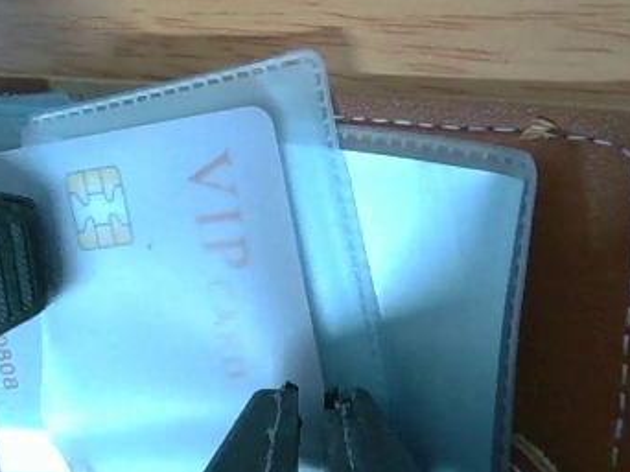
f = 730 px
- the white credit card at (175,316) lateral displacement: left 19 millimetres
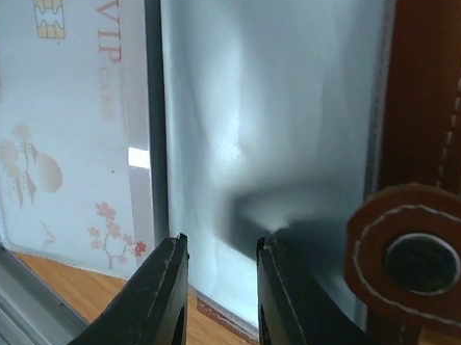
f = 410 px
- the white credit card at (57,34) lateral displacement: left 43 millimetres
